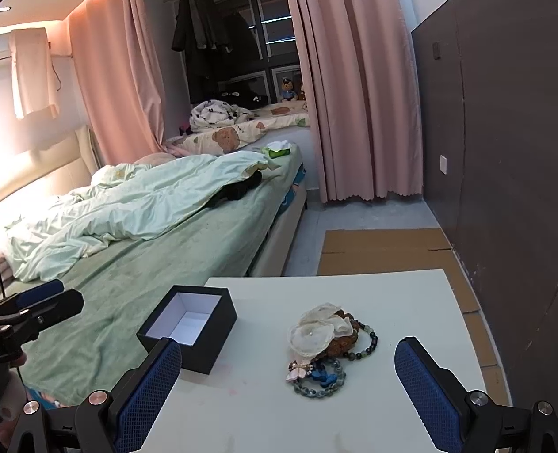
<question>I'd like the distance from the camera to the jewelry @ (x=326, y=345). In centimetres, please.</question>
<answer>It's roughly 27.0 centimetres from the lens.</answer>
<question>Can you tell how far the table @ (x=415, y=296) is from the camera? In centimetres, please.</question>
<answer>The camera is 36.0 centimetres from the table @ (x=415, y=296).</answer>
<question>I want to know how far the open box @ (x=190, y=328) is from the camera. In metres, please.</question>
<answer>The camera is 0.390 metres from the open box @ (x=190, y=328).</answer>
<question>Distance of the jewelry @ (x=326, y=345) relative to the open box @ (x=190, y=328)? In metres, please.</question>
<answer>The distance is about 0.228 metres.</answer>
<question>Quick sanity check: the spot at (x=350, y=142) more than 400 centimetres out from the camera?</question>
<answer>no</answer>
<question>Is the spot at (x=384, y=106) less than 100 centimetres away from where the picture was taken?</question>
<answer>no</answer>
